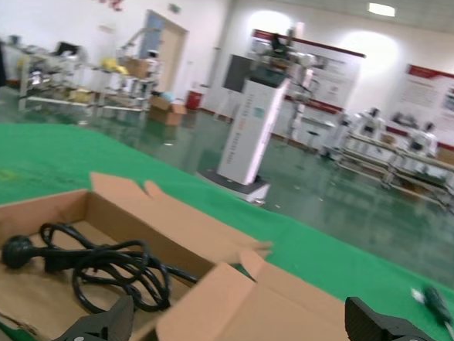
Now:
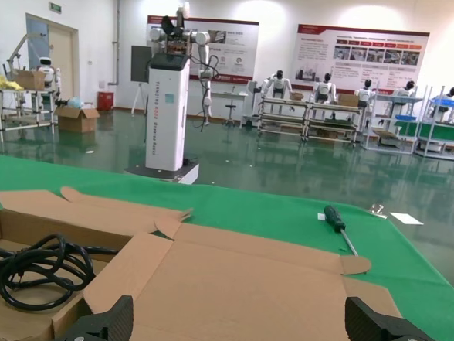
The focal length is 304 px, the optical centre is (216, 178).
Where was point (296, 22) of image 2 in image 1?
[407, 61]
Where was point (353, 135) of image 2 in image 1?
[444, 197]
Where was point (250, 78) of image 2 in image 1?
[340, 109]
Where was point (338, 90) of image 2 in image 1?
[439, 144]
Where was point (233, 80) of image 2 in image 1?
[322, 107]
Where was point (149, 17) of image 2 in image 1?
[255, 31]
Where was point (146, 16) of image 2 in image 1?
[251, 29]
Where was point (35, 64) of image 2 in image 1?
[144, 55]
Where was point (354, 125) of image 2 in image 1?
[448, 186]
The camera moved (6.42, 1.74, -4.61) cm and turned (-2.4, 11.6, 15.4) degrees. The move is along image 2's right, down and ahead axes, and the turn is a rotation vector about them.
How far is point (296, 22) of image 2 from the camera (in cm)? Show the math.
In image 1: (407, 61)
Lens distortion: small
With the camera's turn undone = (407, 61) rotated by (2.4, -11.6, -15.4) degrees = (298, 21)
Parallax in x = 298 - 296 = 2 px, too small to triangulate
Depth by eye: about 597.5 cm
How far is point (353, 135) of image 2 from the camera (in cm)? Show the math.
In image 1: (444, 197)
Lens distortion: small
With the camera's turn undone = (444, 197) rotated by (2.4, -11.6, -15.4) degrees = (356, 136)
Parallax in x = 356 - 353 = 3 px, too small to triangulate
Depth by eye: about 584.1 cm
